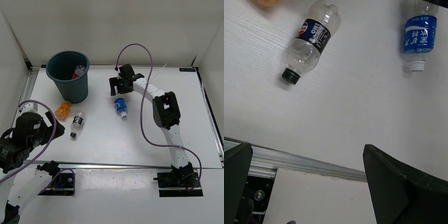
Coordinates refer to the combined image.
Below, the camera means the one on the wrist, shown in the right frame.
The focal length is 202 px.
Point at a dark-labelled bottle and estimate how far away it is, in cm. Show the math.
Pixel: (307, 43)
Endpoints: (295, 35), (323, 50)
Size in the image = sqrt((323 - 295)^2 + (50 - 35)^2) = 32 px
Real size: about 5.4 cm
Depth = focal length * real size / size in the image = 202 * 5.4 / 32 = 34.1 cm
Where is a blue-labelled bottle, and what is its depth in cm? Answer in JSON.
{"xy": [420, 35], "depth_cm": 43.3}
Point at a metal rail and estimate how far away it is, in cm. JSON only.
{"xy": [307, 165], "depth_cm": 43.1}
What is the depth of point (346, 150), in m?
0.459
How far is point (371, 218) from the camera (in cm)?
50.1
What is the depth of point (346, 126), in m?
0.452
